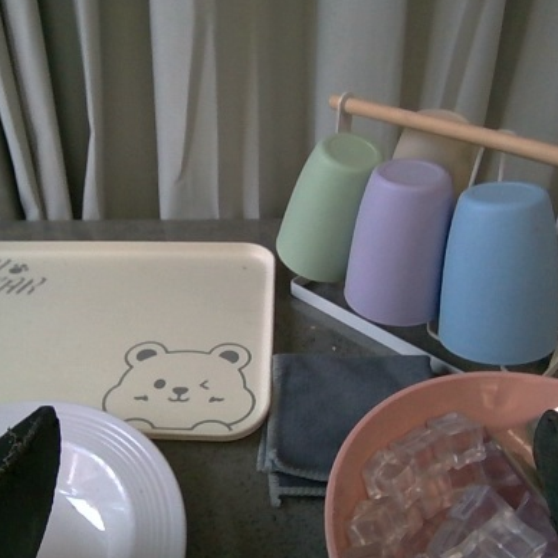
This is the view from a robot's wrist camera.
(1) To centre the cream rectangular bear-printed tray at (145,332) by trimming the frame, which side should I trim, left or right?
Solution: right
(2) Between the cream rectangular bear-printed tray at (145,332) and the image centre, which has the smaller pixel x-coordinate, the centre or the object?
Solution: the object
